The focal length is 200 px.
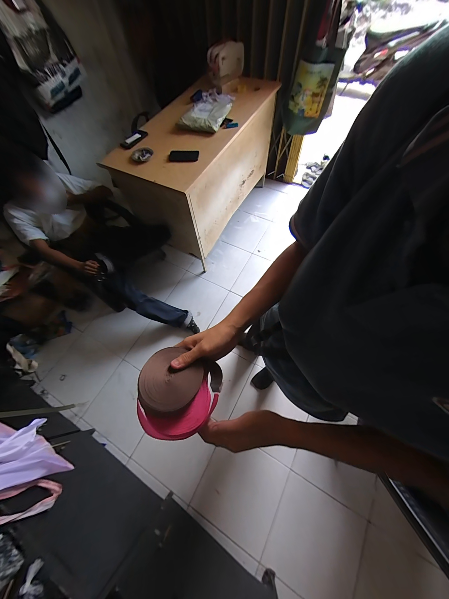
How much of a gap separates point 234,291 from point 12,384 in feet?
4.784

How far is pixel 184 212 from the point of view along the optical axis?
1.083 m

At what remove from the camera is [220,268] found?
160.5cm

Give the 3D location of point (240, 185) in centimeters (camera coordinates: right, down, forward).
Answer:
(12.3, -87.0, 151.3)

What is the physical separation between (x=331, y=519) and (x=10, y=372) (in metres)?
1.896

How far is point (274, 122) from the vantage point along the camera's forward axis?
5.013 ft

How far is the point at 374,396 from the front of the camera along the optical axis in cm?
21.9

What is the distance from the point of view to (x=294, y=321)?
341 millimetres

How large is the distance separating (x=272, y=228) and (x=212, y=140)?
2.874 feet

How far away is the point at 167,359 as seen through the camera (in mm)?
322

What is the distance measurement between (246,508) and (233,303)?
113.2cm

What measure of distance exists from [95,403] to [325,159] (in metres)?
2.878

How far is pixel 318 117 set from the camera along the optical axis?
4.527ft

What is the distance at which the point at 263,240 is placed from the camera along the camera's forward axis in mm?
1693

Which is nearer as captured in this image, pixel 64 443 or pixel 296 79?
pixel 64 443

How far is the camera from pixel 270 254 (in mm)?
1610

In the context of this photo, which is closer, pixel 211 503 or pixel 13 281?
pixel 211 503

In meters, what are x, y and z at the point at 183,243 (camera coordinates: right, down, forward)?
(-0.280, -0.384, 1.354)

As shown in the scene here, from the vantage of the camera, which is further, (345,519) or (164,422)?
(345,519)

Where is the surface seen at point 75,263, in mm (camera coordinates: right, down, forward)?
(-811, -200, 1087)

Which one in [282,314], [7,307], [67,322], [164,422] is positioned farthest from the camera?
[67,322]

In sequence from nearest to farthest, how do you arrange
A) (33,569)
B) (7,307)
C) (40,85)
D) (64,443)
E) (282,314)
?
(282,314) → (33,569) → (64,443) → (40,85) → (7,307)

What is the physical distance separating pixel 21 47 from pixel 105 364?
161.2 cm
